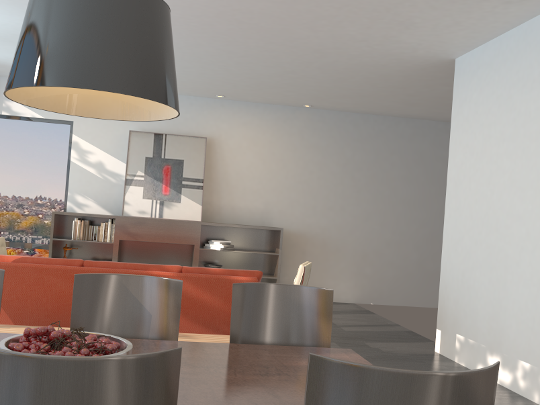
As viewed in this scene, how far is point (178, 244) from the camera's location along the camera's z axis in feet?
28.7

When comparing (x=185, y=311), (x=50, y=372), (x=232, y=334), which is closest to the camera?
(x=50, y=372)

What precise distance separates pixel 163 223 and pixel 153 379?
7.56 metres

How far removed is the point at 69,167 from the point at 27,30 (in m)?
7.76

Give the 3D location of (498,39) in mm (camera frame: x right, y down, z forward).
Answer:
(2137, -1531, 5705)

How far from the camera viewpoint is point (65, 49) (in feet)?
5.62

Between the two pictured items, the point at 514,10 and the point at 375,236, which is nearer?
the point at 514,10

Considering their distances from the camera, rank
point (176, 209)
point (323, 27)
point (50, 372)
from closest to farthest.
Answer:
point (50, 372), point (323, 27), point (176, 209)

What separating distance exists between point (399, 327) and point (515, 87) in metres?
3.64

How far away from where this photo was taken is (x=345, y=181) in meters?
9.90

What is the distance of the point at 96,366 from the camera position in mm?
1170

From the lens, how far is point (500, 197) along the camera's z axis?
5436 mm

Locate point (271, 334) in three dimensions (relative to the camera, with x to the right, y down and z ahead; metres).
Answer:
(0.01, 0.62, 2.80)

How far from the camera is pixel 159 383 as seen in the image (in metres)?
1.27

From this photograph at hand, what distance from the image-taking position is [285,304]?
2.84 m

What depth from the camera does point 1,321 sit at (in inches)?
175

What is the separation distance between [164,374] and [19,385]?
293mm

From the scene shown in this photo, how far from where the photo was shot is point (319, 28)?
579 centimetres

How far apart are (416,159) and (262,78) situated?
137 inches

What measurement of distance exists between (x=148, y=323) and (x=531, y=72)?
4041 millimetres

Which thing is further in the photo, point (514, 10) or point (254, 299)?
point (514, 10)

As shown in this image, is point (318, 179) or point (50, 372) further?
point (318, 179)

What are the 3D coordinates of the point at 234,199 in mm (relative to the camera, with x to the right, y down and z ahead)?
(-569, -53, 9577)
